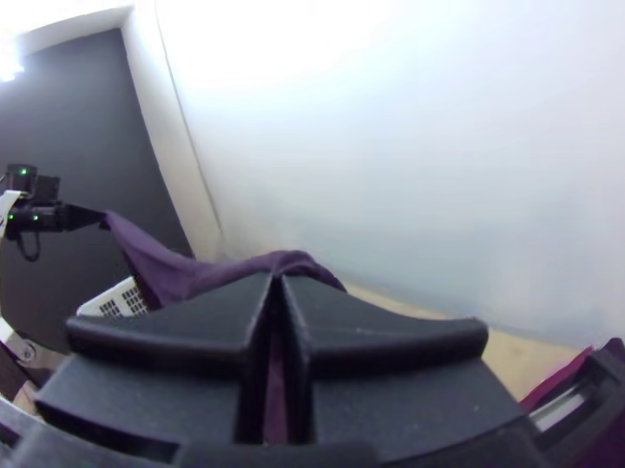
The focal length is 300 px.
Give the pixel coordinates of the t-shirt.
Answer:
(166, 268)

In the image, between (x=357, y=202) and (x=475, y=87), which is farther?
(x=357, y=202)

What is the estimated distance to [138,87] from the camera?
1318 millimetres

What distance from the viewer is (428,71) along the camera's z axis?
467 millimetres

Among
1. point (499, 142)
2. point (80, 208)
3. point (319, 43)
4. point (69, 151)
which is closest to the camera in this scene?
point (80, 208)

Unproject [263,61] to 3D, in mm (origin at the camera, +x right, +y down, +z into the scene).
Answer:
(-126, -470, 707)

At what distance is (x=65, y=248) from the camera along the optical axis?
1.23m

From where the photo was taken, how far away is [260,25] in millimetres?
643

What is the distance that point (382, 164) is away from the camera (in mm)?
652

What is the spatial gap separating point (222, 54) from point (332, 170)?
0.52 m

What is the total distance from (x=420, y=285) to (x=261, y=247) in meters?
0.66

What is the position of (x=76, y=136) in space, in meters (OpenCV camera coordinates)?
(-1.271, -0.498, 1.177)

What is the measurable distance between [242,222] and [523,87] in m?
1.07

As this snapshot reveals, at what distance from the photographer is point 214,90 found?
0.91 metres

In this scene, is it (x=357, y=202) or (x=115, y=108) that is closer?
(x=357, y=202)

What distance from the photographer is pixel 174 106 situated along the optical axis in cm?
113.6

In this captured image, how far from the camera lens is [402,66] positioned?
49.5cm

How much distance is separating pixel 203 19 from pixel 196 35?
0.08 m
